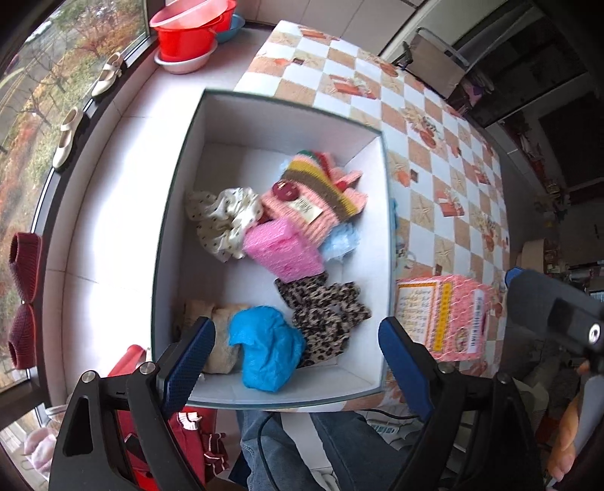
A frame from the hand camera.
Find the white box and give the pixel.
column 264, row 117

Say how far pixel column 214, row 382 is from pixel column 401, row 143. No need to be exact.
Best guess: 47 centimeters.

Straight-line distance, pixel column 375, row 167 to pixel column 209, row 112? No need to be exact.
Somewhere around 20 centimeters.

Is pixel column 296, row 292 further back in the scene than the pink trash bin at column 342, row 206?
I can't spot any pink trash bin.

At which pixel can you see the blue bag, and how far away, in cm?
column 264, row 347, 18 centimeters

